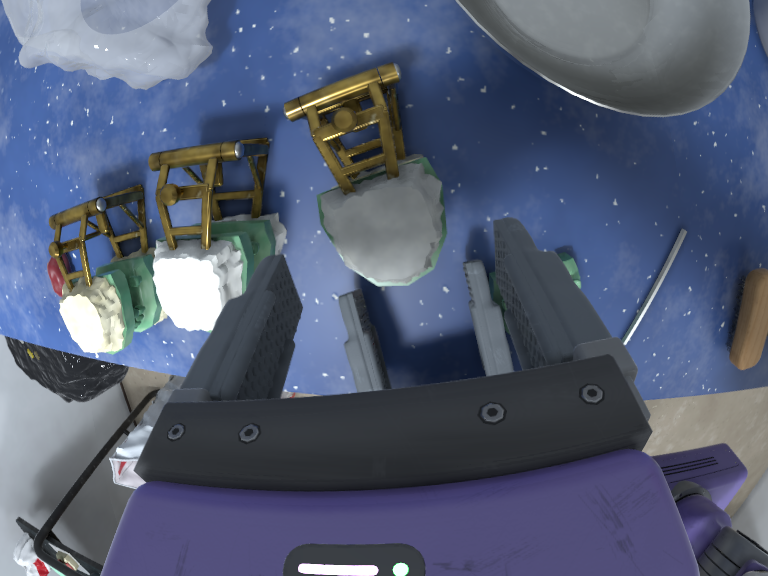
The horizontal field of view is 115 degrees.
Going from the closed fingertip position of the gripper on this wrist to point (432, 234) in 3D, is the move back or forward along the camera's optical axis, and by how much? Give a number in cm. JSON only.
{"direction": "forward", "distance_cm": 2.1}

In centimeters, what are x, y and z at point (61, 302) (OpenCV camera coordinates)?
(-22.9, 1.0, 20.5)

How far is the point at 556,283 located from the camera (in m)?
0.099

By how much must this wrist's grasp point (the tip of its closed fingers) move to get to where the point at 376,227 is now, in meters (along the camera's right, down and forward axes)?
(-0.007, -0.019, 0.022)

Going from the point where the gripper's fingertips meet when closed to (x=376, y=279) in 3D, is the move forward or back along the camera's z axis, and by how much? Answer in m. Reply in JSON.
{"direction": "forward", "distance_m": 0.042}

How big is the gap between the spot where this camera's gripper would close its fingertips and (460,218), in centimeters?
11.4

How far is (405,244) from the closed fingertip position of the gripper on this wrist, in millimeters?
27

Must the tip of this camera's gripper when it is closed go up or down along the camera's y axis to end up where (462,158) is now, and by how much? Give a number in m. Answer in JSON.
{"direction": "up", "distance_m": 0.075}

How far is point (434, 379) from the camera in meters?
0.294

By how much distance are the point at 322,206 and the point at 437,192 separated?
5.8cm

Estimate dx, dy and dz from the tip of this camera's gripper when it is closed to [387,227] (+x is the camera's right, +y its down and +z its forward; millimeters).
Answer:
(-1, -19, 22)

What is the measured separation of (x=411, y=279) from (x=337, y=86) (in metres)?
0.106

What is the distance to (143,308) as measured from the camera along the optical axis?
0.255 metres

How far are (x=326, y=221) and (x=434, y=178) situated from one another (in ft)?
0.189

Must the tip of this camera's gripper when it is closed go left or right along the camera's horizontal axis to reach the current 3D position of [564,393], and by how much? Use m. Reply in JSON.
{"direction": "right", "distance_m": 0.027}

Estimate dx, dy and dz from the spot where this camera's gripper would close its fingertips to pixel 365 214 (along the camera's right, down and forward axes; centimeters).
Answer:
(-1.2, -2.5, 2.0)

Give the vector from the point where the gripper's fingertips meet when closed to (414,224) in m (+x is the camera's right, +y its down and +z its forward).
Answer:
(0.011, -0.020, 0.020)

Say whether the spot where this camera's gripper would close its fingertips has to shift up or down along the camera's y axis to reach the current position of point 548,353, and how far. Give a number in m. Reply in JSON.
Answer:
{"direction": "down", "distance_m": 0.024}

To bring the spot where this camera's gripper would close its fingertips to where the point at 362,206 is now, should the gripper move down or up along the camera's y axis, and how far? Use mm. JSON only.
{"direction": "up", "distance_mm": 28}

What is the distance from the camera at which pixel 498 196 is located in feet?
0.795
